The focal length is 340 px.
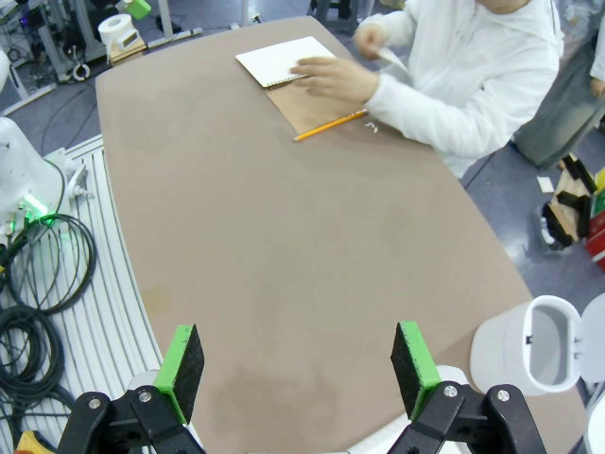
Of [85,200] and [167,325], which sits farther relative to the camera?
[85,200]

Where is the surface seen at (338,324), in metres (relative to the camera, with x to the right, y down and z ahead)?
(0.053, 0.129, 0.483)

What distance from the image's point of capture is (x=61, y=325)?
0.559 metres

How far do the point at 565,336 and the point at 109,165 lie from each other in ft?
2.683

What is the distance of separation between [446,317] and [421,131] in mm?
336

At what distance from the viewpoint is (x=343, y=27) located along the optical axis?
217.3 cm

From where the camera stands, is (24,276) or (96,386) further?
(24,276)

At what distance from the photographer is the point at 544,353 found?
0.428 m

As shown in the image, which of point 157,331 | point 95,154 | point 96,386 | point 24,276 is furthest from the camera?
point 95,154

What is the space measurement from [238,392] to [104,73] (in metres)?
0.760

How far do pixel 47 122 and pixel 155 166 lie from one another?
71.91 inches

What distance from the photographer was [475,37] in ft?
1.703

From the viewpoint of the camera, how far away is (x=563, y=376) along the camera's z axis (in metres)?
0.360

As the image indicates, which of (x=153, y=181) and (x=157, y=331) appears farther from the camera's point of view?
(x=153, y=181)

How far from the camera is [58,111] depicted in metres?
1.701

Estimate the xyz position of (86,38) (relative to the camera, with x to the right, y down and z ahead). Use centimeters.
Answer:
(-138.7, -126.8, 163.6)

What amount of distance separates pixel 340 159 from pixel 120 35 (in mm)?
1669

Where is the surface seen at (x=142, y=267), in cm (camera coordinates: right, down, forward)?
(-24.6, 4.9, 48.8)

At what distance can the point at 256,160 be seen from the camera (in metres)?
0.590

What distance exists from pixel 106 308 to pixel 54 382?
19.4cm

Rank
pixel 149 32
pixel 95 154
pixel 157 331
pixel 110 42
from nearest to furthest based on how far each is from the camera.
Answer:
pixel 157 331 < pixel 95 154 < pixel 110 42 < pixel 149 32

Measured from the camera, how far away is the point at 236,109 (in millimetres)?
639

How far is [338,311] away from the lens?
1.610ft
